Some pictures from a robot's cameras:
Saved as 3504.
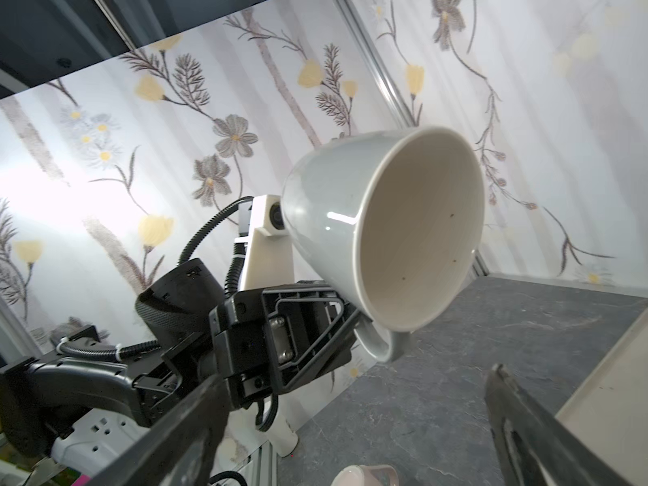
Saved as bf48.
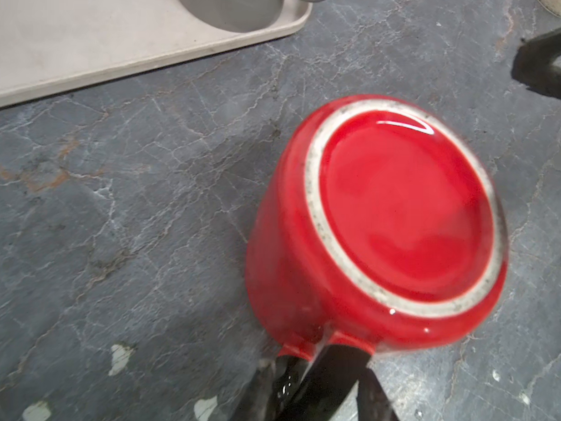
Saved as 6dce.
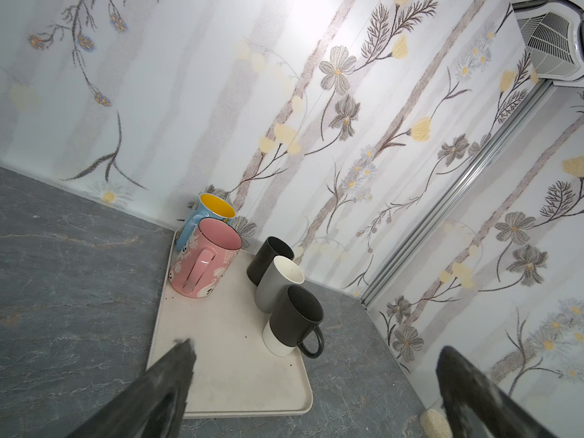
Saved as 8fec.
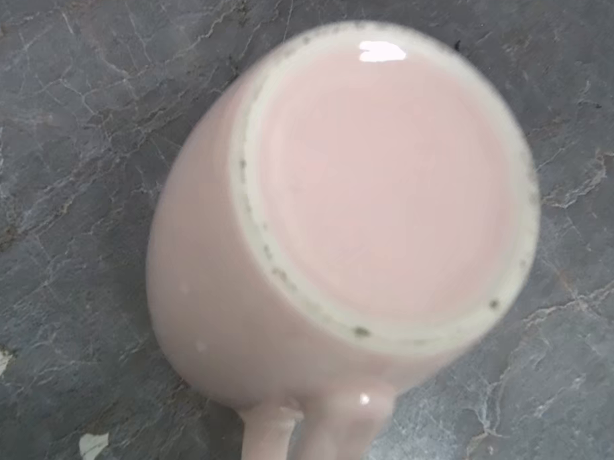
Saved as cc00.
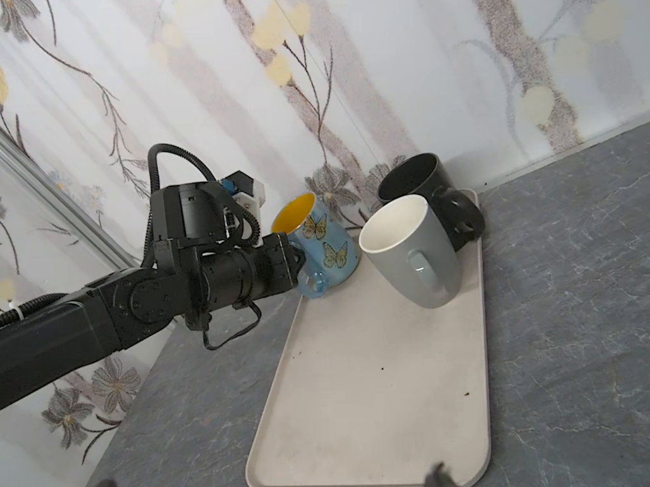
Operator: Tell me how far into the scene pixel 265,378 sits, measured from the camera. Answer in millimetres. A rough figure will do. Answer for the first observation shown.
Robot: 195
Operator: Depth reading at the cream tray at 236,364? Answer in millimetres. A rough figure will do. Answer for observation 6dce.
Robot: 410
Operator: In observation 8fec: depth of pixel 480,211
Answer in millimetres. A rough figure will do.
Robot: 76
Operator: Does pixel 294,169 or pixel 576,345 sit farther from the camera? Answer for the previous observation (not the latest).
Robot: pixel 576,345
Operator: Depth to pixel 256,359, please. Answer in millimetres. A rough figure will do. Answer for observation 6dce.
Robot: 440
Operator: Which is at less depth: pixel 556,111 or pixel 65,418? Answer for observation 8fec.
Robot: pixel 65,418
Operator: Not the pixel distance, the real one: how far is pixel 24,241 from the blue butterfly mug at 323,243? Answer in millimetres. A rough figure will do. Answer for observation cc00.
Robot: 613
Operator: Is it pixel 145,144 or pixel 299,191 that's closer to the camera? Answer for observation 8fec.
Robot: pixel 299,191
